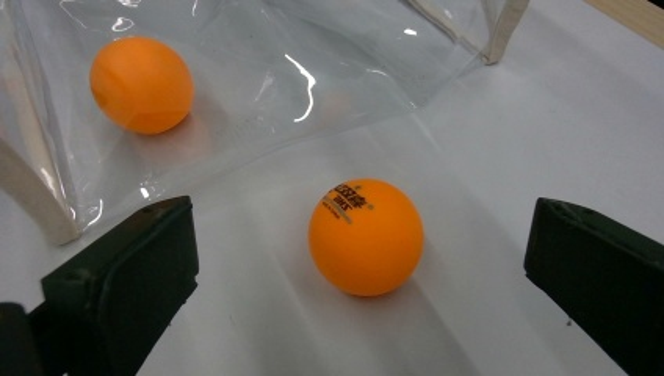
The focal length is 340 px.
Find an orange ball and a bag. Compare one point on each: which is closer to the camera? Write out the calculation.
Orange ball: at (365, 237), depth ~ 10.2 cm
Bag: at (259, 71), depth ~ 18.6 cm
Comparison: 10.2 < 18.6
Closer to the camera: orange ball
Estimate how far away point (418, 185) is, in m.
0.154
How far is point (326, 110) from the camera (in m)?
0.174
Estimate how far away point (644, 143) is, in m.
0.175
